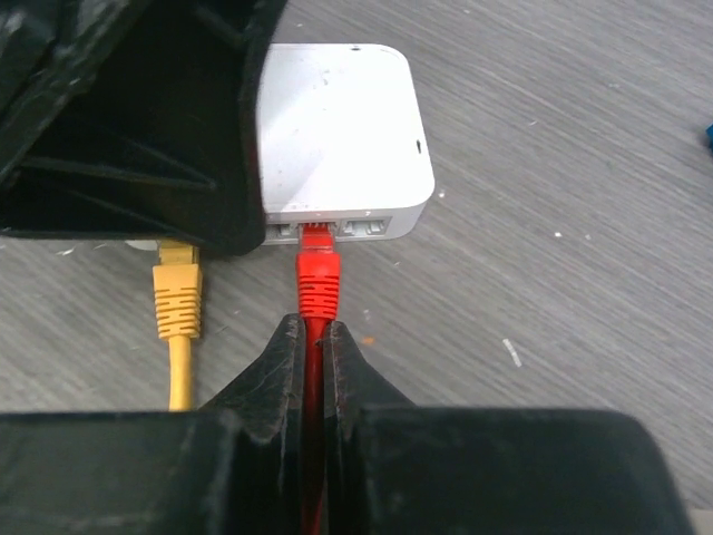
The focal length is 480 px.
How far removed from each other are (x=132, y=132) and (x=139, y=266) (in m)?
0.068

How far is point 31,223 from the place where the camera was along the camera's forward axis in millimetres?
95

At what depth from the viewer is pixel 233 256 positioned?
0.159 metres

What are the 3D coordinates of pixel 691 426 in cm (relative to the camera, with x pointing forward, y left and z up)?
(15.9, -10.7, -5.1)

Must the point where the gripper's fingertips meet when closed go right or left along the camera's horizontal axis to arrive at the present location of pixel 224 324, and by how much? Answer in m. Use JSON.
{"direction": "left", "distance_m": 0.029}

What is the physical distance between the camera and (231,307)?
0.152 meters

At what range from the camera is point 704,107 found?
0.222m

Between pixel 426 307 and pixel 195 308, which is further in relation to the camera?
pixel 426 307

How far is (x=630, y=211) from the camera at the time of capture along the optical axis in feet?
0.630

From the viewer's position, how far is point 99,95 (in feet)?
0.282

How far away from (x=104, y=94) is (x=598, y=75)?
0.696 ft

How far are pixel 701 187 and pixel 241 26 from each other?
201mm

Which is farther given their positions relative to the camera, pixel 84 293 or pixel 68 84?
pixel 84 293

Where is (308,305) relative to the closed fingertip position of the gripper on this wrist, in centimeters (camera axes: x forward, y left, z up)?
(-0.9, 0.1, 0.9)

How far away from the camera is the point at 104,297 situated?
5.78 inches

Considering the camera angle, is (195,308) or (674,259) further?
(674,259)

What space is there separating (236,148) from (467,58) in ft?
0.479

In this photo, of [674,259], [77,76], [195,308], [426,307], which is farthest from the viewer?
[674,259]

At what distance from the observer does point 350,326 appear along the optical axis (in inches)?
6.12

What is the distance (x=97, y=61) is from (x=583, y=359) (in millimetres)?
159

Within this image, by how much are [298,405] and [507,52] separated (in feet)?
0.645

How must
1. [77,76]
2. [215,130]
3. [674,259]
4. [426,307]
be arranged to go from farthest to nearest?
[674,259] → [426,307] → [215,130] → [77,76]

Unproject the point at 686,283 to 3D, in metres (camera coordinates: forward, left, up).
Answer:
(0.182, -0.120, -0.006)

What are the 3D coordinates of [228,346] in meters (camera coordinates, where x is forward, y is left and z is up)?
(0.147, 0.040, -0.024)

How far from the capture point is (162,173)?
0.102 m

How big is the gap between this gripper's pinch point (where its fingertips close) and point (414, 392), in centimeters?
3.6

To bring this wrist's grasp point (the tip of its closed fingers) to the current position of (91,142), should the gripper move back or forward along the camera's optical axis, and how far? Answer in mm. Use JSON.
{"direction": "back", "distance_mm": 59}
